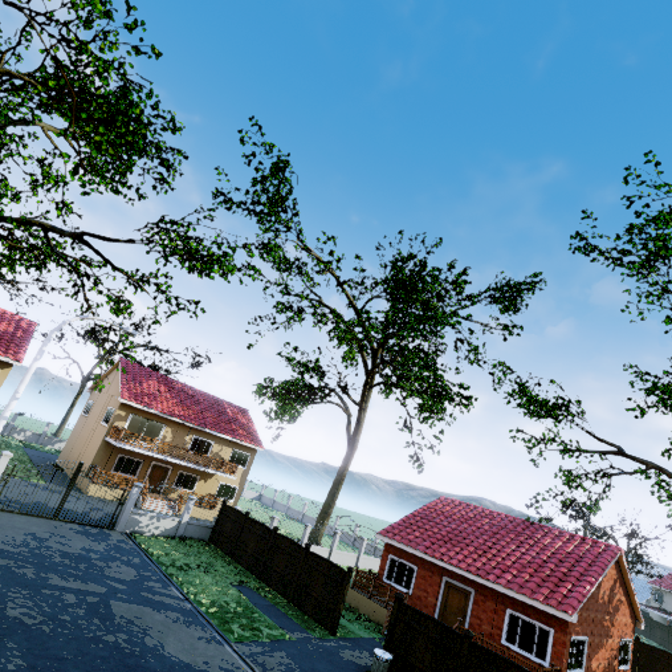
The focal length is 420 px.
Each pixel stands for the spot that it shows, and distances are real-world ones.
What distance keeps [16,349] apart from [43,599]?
71.2 feet

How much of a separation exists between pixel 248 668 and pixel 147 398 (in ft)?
82.9

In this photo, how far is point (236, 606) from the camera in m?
17.1

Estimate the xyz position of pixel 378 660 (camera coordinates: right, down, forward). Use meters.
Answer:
(1.44, 11.05, 14.19)

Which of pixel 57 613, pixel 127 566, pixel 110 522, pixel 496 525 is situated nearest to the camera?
pixel 57 613

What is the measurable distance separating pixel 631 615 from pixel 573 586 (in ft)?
26.9

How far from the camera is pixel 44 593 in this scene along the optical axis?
13107mm

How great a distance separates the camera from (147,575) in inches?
687

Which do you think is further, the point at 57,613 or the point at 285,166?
the point at 285,166

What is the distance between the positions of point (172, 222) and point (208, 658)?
14.1 metres

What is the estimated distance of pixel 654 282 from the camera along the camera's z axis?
720 inches

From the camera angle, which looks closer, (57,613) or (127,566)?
(57,613)

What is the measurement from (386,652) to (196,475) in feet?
82.8

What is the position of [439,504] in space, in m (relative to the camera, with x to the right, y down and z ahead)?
(6.71, 10.95, 27.25)

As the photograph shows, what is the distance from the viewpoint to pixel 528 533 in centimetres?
2272

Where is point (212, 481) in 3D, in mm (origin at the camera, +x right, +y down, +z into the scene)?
(-10713, 12738, 36764)

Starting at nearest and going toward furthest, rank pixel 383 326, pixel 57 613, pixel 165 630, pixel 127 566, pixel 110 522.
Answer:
1. pixel 57 613
2. pixel 165 630
3. pixel 127 566
4. pixel 110 522
5. pixel 383 326

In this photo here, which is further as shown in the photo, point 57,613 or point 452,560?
point 452,560

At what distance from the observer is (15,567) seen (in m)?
14.2

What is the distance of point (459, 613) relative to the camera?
20098 millimetres

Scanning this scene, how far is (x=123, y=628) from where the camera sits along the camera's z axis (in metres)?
12.5

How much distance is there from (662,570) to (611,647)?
78.7 m

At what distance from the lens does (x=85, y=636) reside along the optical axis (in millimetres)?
11421
